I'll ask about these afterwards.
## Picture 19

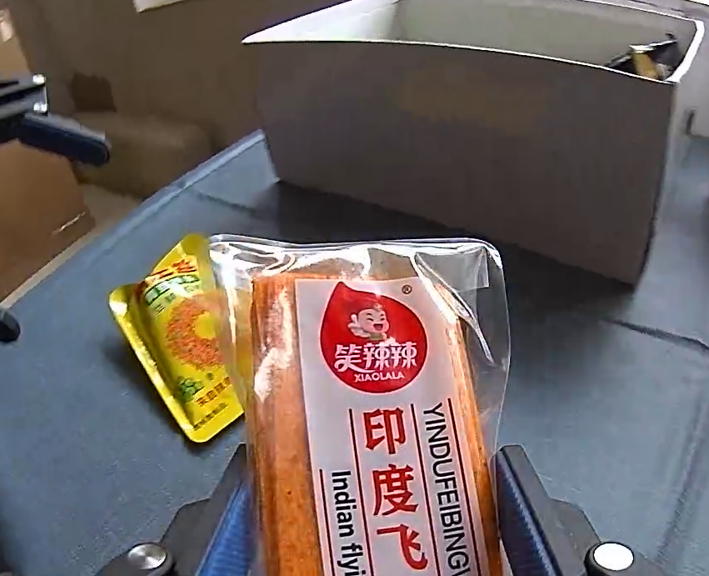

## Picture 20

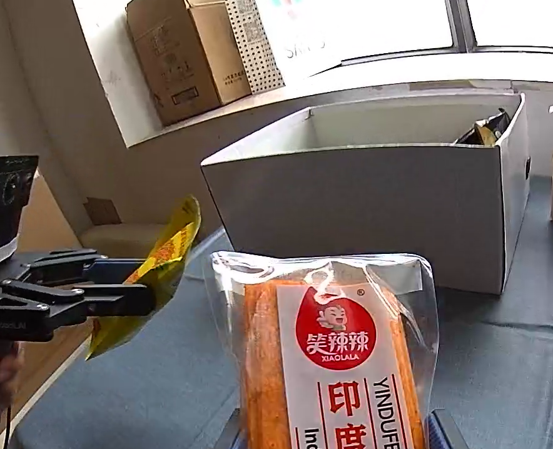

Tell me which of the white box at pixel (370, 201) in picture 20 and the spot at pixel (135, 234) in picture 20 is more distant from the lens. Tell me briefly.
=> The spot at pixel (135, 234) in picture 20, it's more distant.
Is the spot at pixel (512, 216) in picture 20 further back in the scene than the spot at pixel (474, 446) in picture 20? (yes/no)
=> yes
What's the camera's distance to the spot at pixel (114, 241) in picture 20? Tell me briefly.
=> Its depth is about 1152 millimeters.
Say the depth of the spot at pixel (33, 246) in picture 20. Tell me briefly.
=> The spot at pixel (33, 246) in picture 20 sits about 855 millimeters away.
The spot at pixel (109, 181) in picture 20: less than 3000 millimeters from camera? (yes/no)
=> yes
